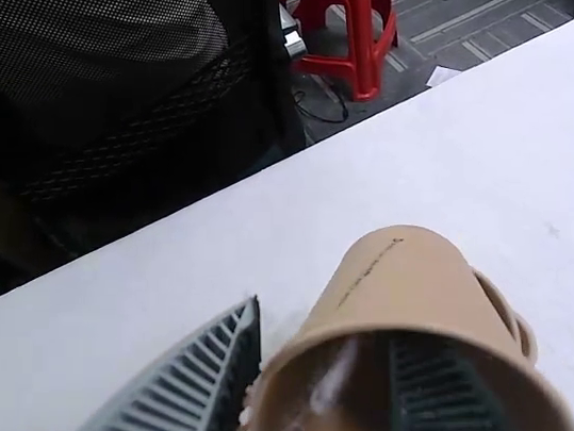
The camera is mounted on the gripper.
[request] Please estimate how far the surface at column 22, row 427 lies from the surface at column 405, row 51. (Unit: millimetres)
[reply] 1176
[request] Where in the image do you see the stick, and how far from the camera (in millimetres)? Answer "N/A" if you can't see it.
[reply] N/A
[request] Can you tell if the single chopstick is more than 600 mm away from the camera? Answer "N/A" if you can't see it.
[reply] N/A
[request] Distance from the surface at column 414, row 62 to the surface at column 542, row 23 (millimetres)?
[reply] 349
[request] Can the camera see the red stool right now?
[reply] Yep.
